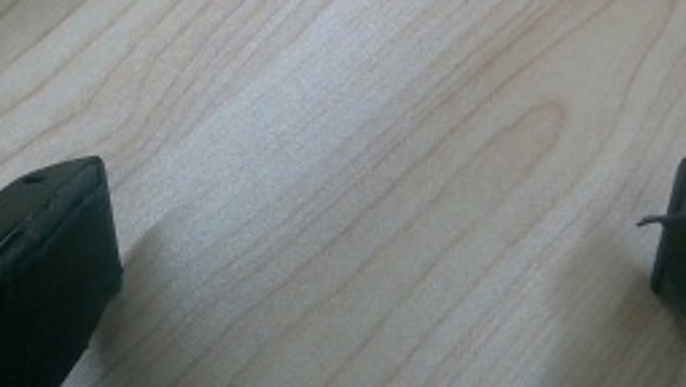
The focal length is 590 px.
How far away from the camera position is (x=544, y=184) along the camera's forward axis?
104mm

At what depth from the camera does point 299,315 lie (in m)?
0.095

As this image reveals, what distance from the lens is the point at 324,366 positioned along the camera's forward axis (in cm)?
9.2

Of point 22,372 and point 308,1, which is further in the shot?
point 308,1

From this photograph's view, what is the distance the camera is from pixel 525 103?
111 millimetres

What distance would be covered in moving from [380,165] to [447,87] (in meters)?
0.021

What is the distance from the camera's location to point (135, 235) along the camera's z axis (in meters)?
0.101

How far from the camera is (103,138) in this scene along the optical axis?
108 mm

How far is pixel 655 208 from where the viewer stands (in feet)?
0.337

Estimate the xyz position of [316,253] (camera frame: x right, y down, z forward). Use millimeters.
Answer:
(-5, 10, 99)

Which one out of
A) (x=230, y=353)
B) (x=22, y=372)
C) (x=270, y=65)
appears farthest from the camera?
(x=270, y=65)

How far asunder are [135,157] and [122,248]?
17 mm

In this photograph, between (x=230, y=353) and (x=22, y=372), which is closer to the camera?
(x=22, y=372)

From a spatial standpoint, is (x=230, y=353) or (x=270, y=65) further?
(x=270, y=65)

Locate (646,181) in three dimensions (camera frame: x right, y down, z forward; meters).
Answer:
(0.055, -0.002, 0.105)

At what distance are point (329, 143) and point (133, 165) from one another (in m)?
0.036

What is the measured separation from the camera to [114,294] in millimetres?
94

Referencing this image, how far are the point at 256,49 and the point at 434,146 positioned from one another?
40 millimetres

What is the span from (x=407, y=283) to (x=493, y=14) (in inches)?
2.34

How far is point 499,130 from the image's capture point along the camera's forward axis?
0.357 ft

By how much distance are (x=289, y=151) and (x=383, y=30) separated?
0.107 feet

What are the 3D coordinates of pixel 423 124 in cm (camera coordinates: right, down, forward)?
(1.5, -1.3, 10.9)

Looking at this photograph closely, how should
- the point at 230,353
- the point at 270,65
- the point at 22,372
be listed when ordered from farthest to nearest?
the point at 270,65, the point at 230,353, the point at 22,372
